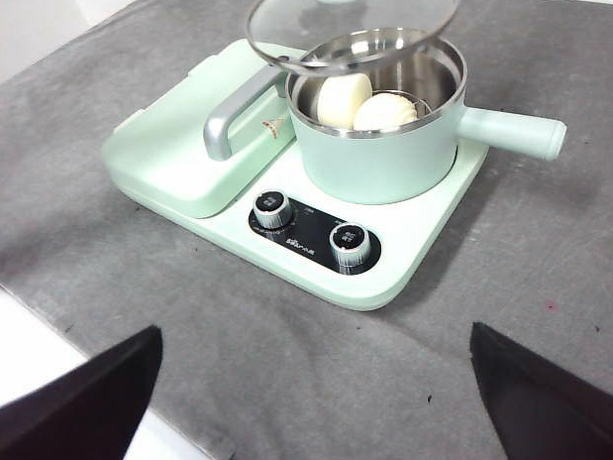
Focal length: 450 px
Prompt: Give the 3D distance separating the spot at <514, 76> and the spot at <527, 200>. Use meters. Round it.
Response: 0.22

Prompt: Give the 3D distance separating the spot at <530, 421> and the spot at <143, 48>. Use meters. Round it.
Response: 0.88

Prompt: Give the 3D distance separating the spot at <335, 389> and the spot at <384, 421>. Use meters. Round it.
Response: 0.05

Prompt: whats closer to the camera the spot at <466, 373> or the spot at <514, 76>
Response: spot at <466, 373>

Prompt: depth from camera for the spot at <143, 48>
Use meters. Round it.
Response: 0.82

